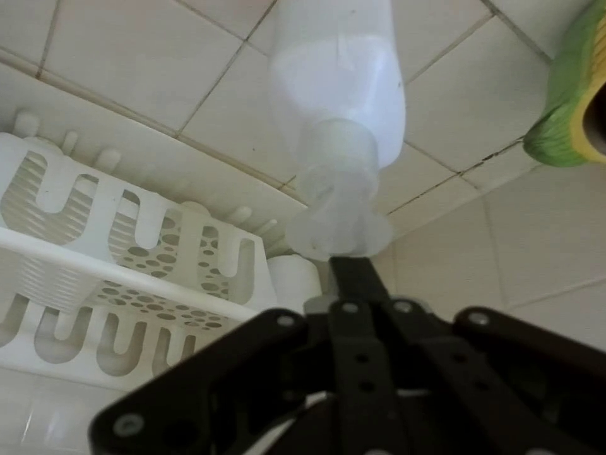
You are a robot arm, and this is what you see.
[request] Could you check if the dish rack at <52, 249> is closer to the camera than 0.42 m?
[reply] yes
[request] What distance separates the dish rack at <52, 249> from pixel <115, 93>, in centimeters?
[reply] I'd say 12.6 cm.
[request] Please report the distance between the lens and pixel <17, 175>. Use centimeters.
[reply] Estimated at 33.4 cm.
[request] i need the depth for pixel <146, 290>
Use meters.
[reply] The depth is 0.345 m.
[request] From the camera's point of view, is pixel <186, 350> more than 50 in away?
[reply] no
